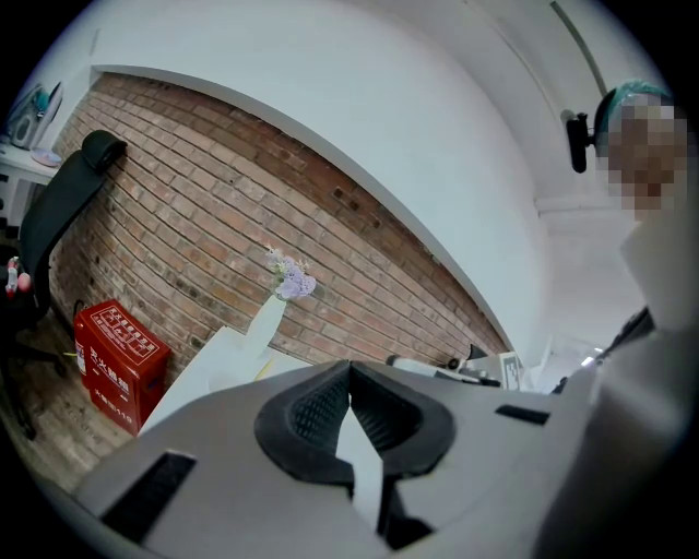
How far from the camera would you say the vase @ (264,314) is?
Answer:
17.0in
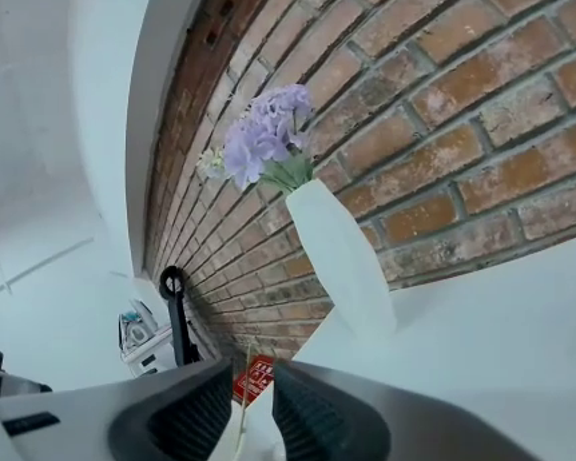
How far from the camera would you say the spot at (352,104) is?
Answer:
11.0in
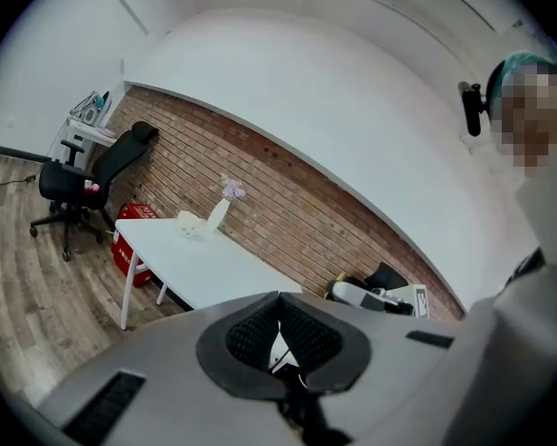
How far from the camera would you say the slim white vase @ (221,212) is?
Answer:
31.7in
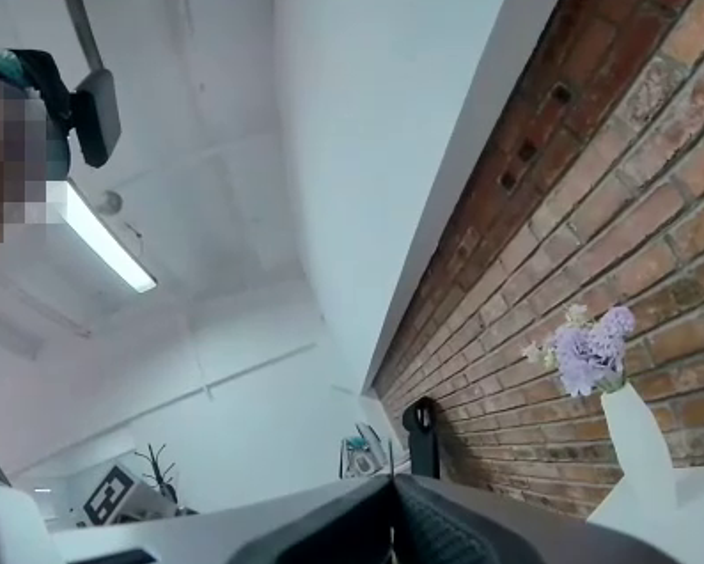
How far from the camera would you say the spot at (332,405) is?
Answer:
97.6in
